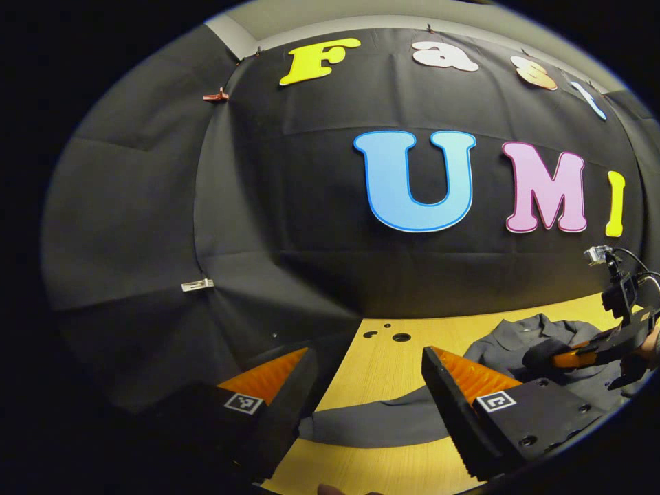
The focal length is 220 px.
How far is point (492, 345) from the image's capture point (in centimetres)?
38.4

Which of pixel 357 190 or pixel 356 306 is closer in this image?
pixel 357 190

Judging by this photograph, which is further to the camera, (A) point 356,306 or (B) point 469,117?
(A) point 356,306

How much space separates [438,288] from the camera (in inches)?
23.21

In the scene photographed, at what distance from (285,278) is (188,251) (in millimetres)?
323

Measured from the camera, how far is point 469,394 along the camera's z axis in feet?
0.21

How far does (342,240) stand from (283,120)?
465 millimetres

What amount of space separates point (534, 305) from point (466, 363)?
774 millimetres

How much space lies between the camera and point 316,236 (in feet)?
2.08

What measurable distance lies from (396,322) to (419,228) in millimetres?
362

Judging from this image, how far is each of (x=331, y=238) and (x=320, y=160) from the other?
254 mm

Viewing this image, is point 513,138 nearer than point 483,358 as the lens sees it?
No

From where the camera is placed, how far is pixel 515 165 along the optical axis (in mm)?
410

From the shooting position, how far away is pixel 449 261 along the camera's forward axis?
0.55 metres

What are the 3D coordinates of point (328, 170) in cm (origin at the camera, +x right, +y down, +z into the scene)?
(-0.9, -24.0, 57.1)

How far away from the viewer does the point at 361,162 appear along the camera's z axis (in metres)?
0.54

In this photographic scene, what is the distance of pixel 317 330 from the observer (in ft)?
2.24

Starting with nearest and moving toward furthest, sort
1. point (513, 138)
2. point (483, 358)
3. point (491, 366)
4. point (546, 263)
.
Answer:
point (491, 366), point (483, 358), point (513, 138), point (546, 263)

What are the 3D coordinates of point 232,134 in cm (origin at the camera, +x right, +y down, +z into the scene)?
(-36.0, -44.1, 62.3)

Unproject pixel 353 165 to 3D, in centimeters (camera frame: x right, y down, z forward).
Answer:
(5.5, -25.0, 55.0)

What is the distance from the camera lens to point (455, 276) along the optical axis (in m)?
0.56

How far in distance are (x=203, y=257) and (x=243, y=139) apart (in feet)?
1.45

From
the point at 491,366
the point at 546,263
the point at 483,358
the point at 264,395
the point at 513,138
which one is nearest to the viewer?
the point at 264,395
